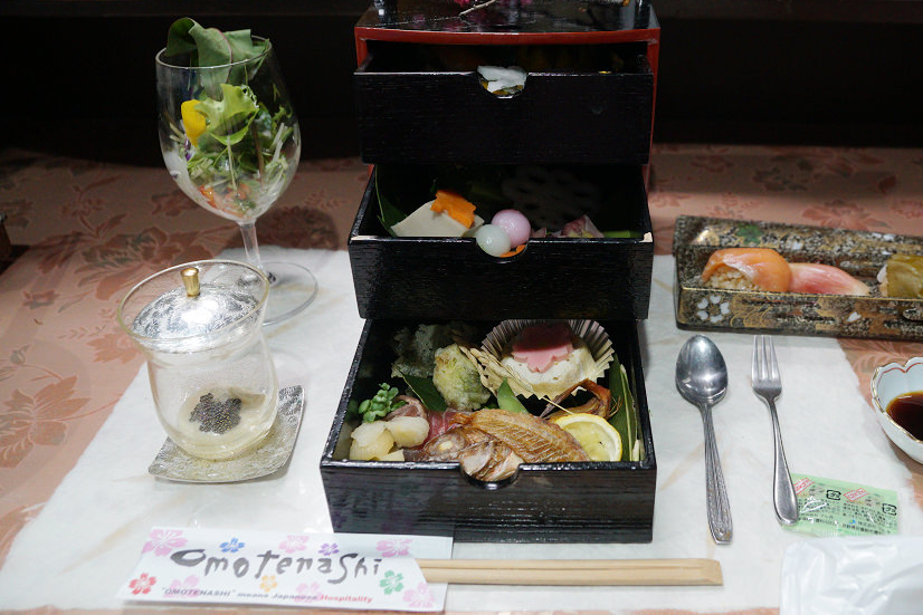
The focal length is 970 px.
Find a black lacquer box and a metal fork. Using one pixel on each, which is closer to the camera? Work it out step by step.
Black lacquer box: at (478, 501), depth ≈ 43.2 cm
Metal fork: at (770, 394), depth ≈ 52.0 cm
Comparison: 43.2 < 52.0
Closer to the camera: black lacquer box
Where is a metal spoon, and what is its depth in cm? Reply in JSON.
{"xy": [704, 394], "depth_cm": 51.5}
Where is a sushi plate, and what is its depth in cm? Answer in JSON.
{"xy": [825, 307], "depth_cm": 54.9}
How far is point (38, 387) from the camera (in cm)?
53.1
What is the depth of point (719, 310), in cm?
55.8
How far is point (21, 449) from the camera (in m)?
0.493
